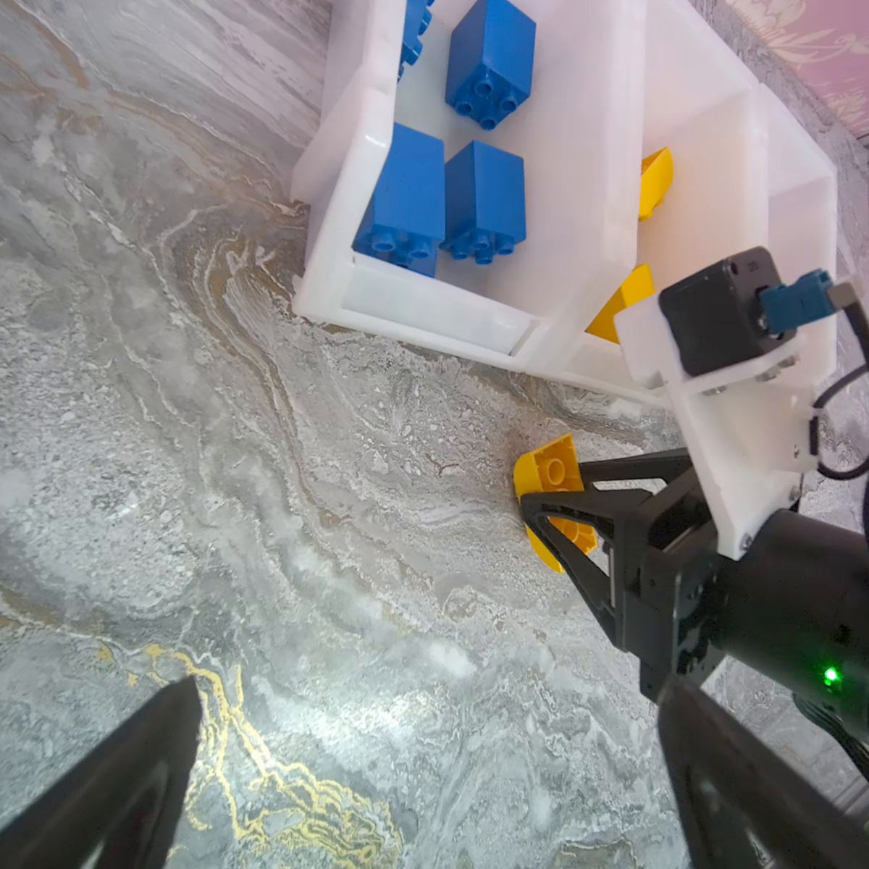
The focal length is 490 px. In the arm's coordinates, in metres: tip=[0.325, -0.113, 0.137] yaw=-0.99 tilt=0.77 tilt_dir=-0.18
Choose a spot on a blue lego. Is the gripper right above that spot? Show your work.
Blue lego: at (494, 34)
Spot straight below the gripper: (258, 576)
Offset right in the image ~ 0.096 m
Offset up in the image ~ 0.234 m
Image right, in the arm's axes = (cos(yaw), sin(yaw)) = (cos(-0.99), sin(-0.99)) = (0.549, -0.836)
Image up, in the arm's axes = (-sin(yaw), cos(yaw)) = (0.836, 0.549)
Move = offset right * image right + offset up * image up = 0.096 * (0.549, -0.836) + 0.234 * (0.836, 0.549) = (0.248, 0.048) m
Target = tip + move = (0.325, -0.113) + (0.248, 0.048) = (0.573, -0.065) m
Length of the move = sqrt(0.248**2 + 0.048**2) = 0.253 m
Lined up (within 0.02 m)? 0.253 >= 0.02, so no
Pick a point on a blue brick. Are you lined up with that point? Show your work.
Blue brick: at (402, 221)
Spot straight below the gripper: (258, 576)
Offset right in the image ~ 0.037 m
Offset up in the image ~ 0.128 m
Image right, in the arm's axes = (cos(yaw), sin(yaw)) = (cos(-0.99), sin(-0.99)) = (0.549, -0.836)
Image up, in the arm's axes = (-sin(yaw), cos(yaw)) = (0.836, 0.549)
Move = offset right * image right + offset up * image up = 0.037 * (0.549, -0.836) + 0.128 * (0.836, 0.549) = (0.127, 0.039) m
Target = tip + move = (0.325, -0.113) + (0.127, 0.039) = (0.452, -0.074) m
Length of the move = sqrt(0.127**2 + 0.039**2) = 0.133 m
Lined up (within 0.02 m)? 0.133 >= 0.02, so no
